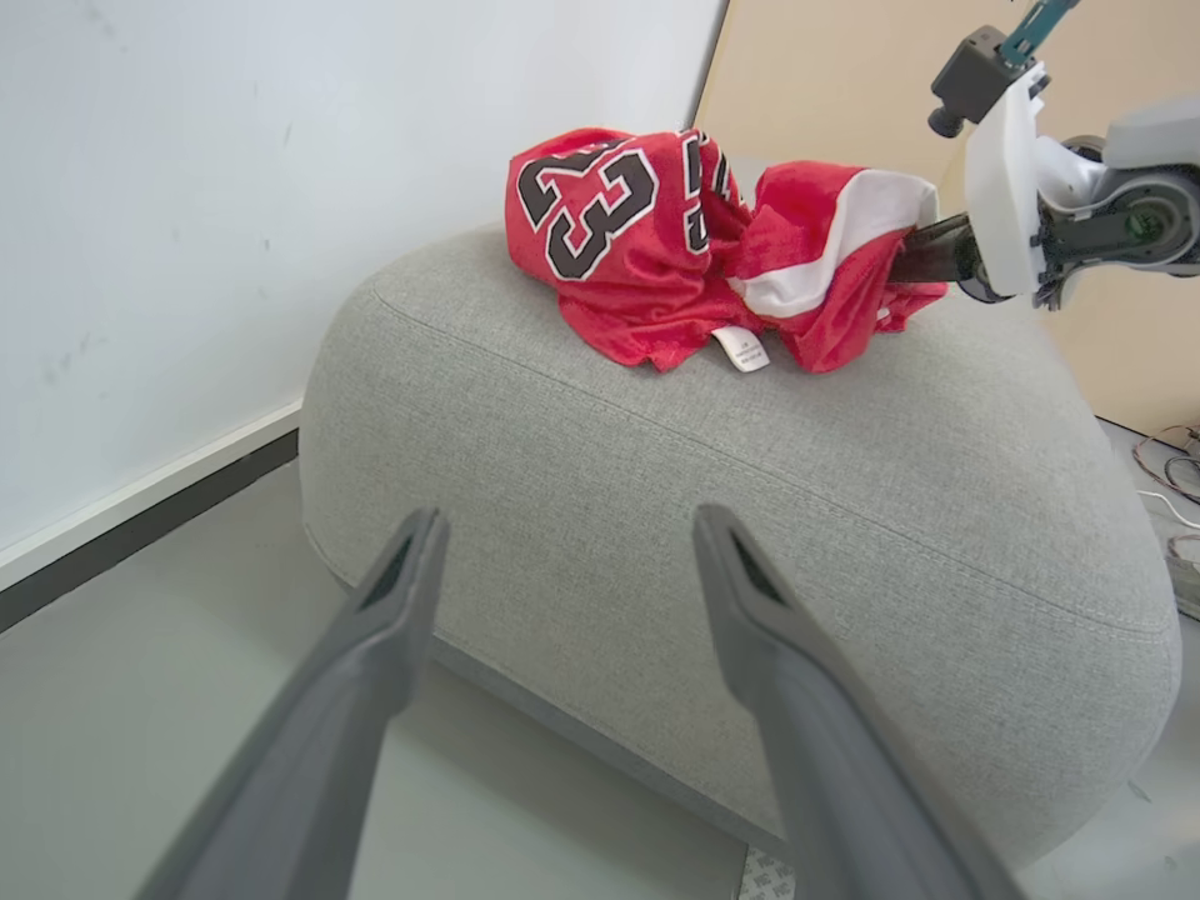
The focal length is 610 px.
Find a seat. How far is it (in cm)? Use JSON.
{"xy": [755, 500], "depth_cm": 31.5}
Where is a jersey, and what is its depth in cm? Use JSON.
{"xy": [605, 238], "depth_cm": 32.3}
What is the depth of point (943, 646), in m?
0.291
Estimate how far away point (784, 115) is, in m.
1.347
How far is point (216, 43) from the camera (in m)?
0.437
